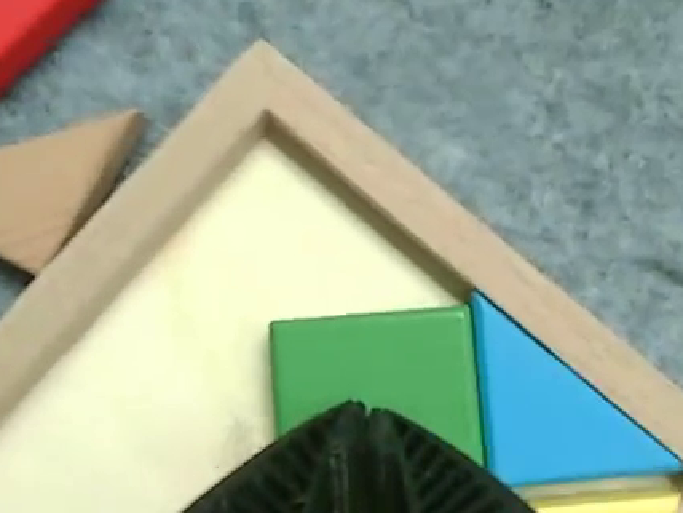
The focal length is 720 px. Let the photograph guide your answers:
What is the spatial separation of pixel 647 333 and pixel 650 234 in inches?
0.74

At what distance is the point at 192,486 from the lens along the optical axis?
0.431 feet

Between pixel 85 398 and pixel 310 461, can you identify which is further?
pixel 85 398

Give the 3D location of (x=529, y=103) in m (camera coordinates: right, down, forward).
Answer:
(0.036, -0.029, 0.136)

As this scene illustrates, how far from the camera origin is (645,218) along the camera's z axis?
0.132 metres

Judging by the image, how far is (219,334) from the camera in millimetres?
134

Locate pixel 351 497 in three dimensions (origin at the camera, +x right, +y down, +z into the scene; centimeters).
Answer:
(0.2, 3.7, 10.9)

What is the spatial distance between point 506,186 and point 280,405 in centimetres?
5.8

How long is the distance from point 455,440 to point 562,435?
0.018m

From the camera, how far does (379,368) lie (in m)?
0.123

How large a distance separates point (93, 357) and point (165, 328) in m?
0.014

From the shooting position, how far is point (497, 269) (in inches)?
4.91

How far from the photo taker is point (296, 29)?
5.57 inches

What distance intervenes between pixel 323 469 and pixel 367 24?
3.30 inches

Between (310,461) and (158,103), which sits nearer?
(310,461)

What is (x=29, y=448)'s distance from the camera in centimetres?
13.4

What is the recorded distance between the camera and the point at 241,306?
13.4cm

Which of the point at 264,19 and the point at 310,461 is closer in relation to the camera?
the point at 310,461

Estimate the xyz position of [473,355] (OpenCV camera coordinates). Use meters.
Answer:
(0.023, 0.017, 0.123)

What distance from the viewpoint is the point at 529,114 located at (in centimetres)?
13.6
